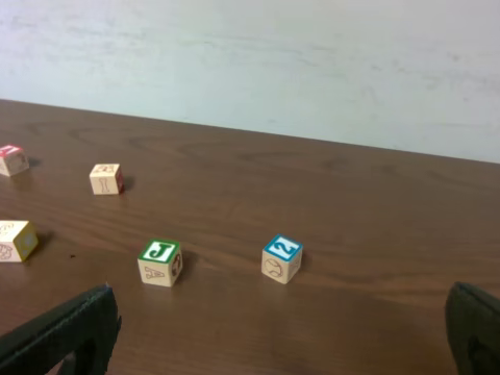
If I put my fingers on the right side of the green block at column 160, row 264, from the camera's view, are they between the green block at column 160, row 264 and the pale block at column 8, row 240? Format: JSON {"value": "no"}
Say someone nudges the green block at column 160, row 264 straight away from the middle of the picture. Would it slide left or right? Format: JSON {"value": "left"}
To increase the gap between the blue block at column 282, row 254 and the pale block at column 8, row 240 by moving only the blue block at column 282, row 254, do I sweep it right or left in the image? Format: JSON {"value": "right"}
